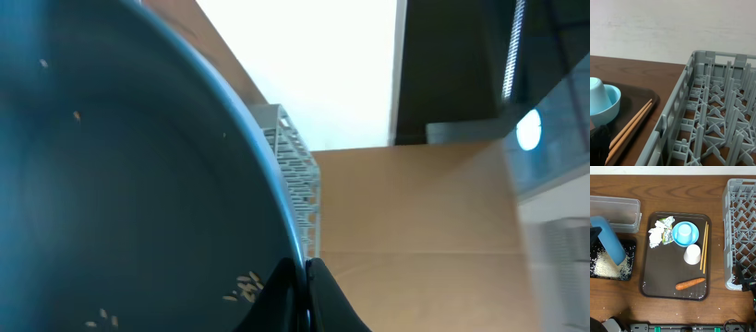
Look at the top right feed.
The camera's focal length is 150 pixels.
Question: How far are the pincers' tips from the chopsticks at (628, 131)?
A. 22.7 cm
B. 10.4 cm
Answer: A.

